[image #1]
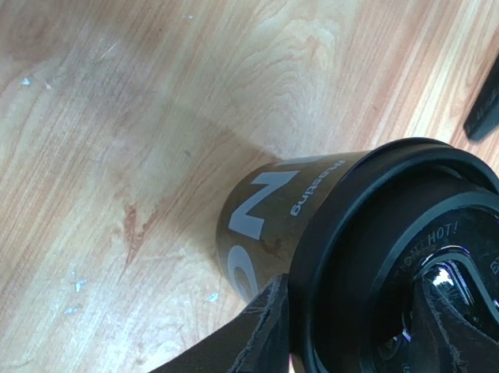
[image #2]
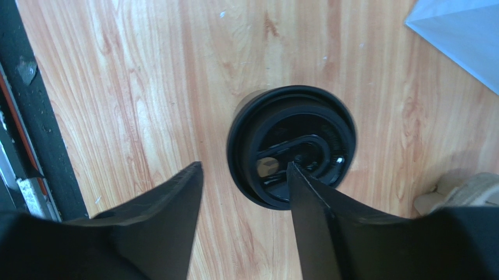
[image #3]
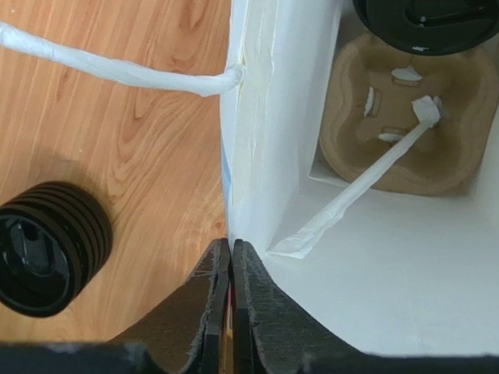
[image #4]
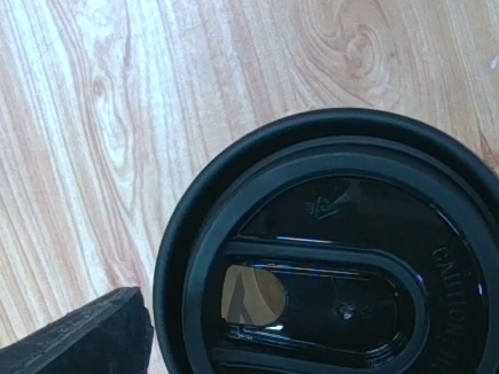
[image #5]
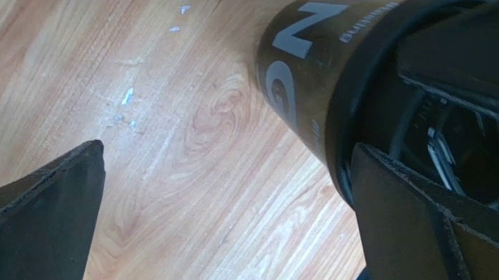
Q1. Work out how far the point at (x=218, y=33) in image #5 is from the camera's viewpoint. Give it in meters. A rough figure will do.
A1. 0.22 m

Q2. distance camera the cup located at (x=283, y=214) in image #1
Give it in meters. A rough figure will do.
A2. 0.16 m

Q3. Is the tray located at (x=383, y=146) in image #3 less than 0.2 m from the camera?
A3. No

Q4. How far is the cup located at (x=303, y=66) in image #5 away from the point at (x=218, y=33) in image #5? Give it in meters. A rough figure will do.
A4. 0.06 m

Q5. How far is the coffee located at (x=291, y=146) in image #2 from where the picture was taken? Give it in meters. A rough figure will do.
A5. 0.15 m

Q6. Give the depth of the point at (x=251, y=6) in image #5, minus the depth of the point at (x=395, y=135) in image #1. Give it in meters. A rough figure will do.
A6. -0.04 m

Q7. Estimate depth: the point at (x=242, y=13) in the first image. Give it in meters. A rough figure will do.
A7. 0.22 m

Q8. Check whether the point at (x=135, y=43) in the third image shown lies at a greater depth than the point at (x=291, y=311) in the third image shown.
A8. Yes

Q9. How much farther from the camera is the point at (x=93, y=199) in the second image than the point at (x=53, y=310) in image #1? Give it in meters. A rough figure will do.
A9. 0.05 m

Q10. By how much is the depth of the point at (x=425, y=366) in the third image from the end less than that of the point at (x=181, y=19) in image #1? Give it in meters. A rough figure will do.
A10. 0.18 m

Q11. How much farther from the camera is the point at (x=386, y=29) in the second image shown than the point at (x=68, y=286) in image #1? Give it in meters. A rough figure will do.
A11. 0.05 m

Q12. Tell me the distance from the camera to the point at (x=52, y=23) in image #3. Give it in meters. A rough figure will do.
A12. 0.40 m

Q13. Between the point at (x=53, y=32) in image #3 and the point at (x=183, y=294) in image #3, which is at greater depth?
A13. The point at (x=53, y=32) in image #3

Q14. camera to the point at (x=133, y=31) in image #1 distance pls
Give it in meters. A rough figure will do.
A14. 0.20 m

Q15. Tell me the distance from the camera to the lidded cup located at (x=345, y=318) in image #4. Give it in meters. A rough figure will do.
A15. 0.16 m

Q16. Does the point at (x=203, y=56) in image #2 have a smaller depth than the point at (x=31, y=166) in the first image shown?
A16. No

